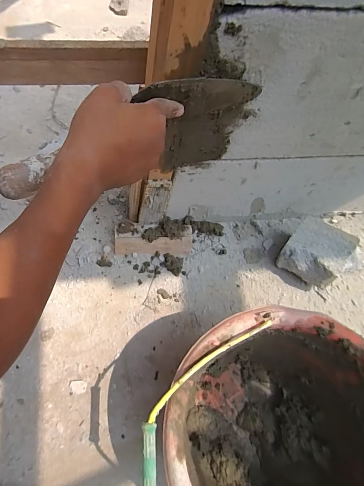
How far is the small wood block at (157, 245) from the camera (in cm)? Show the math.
Opposite edges: (113, 241), (192, 243)
Real span ≈ 15.7 cm
Span in pixels = sqrt((192 - 113)^2 + (243 - 241)^2) = 79 px
Focal length ≈ 290 px
Depth = focal length * real span / span in pixels = 290 * 15.7 / 79 = 57.6 cm
